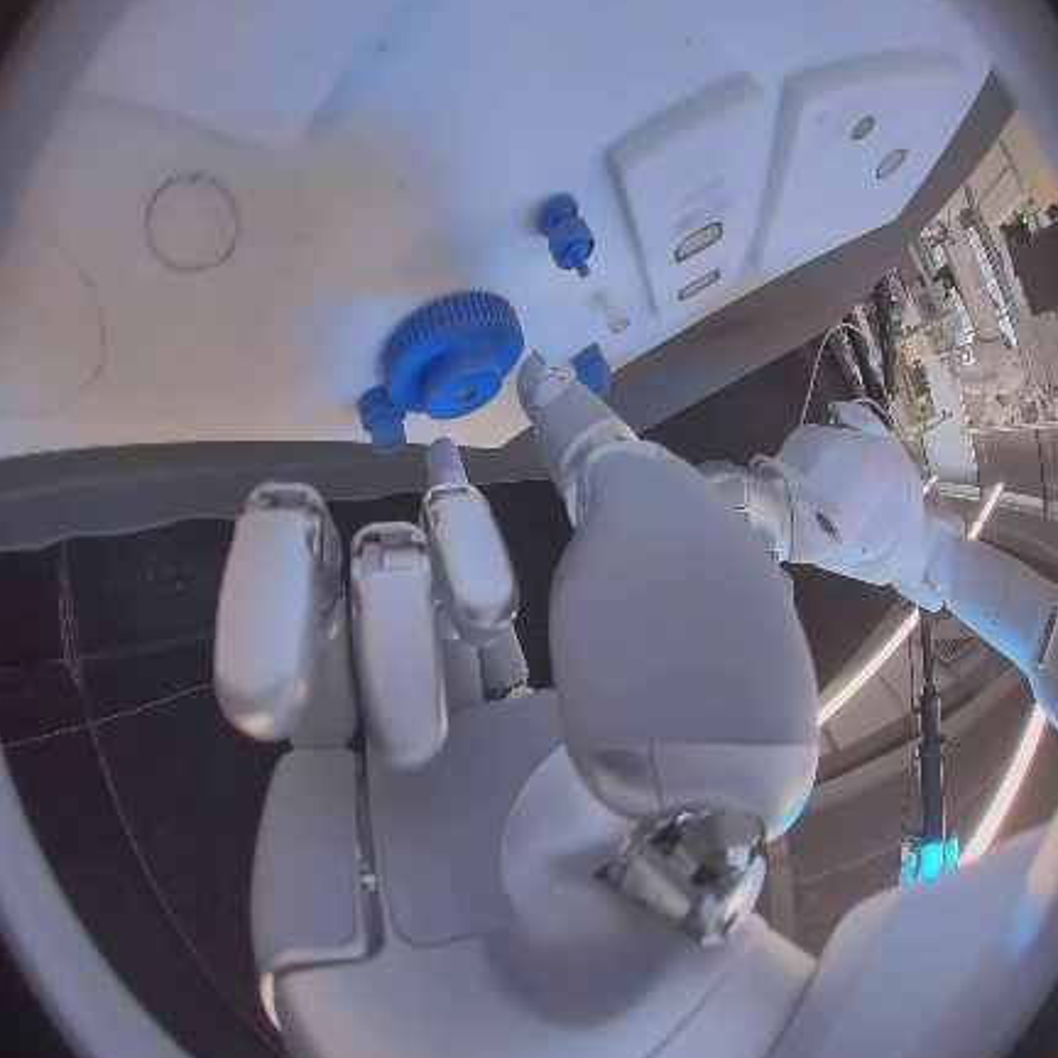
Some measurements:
<question>need width of the blue gear at column 451, row 353
(in m) Tell me briefly.</question>
<answer>0.057 m wide.</answer>
